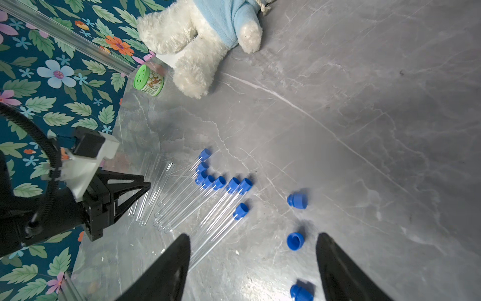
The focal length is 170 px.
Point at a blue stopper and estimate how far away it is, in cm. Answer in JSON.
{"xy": [298, 199], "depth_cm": 19.2}
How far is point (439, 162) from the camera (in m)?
0.141
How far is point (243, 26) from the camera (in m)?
0.267
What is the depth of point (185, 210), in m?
0.306
